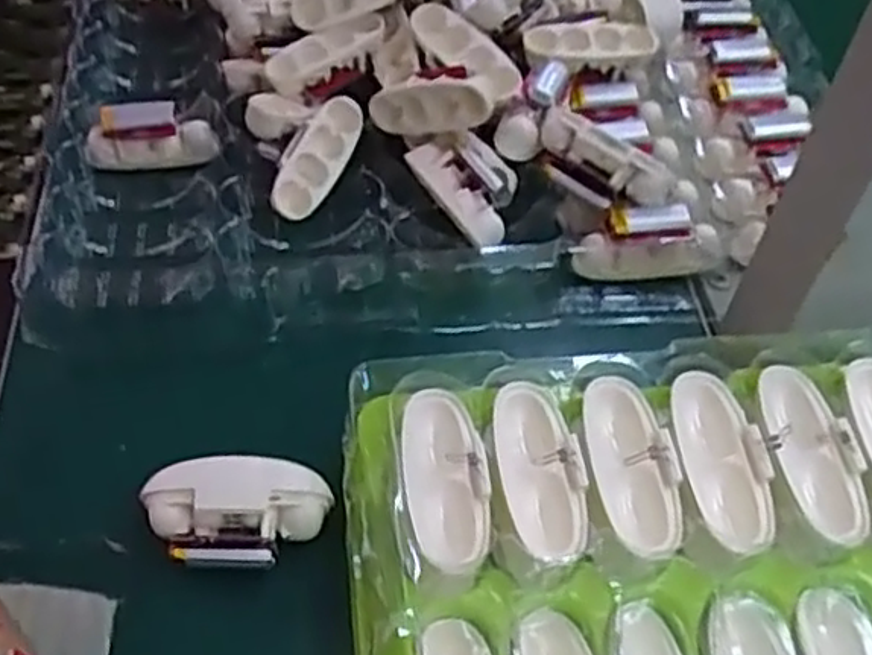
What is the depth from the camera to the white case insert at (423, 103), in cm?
41.3
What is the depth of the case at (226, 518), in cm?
32.9
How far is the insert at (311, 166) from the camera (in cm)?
42.3
